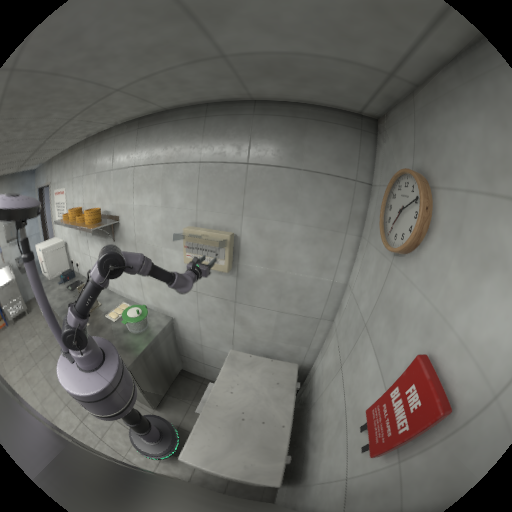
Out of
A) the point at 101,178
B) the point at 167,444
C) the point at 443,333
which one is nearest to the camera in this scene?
the point at 443,333

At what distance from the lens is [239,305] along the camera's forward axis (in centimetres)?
130.9

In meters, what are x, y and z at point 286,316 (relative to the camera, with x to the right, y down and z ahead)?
(0.209, 0.415, 1.257)

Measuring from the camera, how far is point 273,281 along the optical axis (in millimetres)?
1186

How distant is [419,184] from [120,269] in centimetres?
95.7

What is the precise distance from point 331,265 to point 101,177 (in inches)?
78.72

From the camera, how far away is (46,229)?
6.752 feet

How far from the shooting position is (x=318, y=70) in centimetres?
45.2

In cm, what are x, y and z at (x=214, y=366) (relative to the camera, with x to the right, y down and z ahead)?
(-41.4, 110.2, 165.8)

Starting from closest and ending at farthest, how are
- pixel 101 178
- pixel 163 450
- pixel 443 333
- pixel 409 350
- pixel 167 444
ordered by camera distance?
1. pixel 443 333
2. pixel 409 350
3. pixel 163 450
4. pixel 167 444
5. pixel 101 178

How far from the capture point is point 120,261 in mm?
508

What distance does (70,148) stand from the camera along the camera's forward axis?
1.21 m

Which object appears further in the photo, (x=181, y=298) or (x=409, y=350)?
(x=181, y=298)

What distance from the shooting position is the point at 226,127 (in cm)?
92.2

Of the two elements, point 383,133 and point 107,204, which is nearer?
point 383,133

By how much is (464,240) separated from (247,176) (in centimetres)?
100.4

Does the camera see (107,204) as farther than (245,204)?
Yes

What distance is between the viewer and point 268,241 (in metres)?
1.10

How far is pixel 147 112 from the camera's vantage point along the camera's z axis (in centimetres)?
91.9

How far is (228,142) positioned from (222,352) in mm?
1628

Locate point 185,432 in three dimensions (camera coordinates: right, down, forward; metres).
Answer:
(-0.649, 1.625, 1.138)

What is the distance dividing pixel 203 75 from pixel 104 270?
2.904 feet

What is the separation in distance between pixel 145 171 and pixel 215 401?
1581 mm
